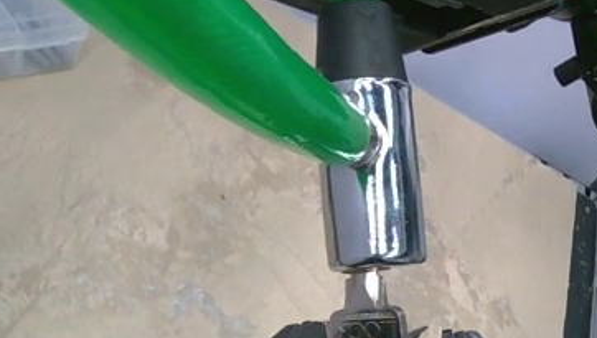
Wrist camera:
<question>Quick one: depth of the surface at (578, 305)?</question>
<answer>approximately 23.7 inches</answer>
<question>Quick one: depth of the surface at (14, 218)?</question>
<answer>approximately 18.5 inches</answer>
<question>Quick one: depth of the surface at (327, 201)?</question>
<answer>approximately 6.1 inches</answer>
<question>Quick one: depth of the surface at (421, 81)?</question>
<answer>approximately 29.5 inches</answer>
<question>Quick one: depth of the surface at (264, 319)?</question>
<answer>approximately 19.0 inches</answer>
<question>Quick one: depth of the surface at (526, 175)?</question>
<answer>approximately 27.5 inches</answer>
